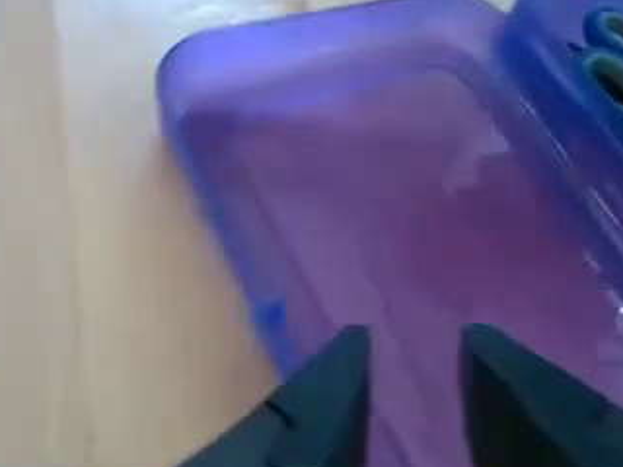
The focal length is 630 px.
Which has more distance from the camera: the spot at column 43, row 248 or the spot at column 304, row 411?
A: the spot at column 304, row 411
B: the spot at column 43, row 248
B
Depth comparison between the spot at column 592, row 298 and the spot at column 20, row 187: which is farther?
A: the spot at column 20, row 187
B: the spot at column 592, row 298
B
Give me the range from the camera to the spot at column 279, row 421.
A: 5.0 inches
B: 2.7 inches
B
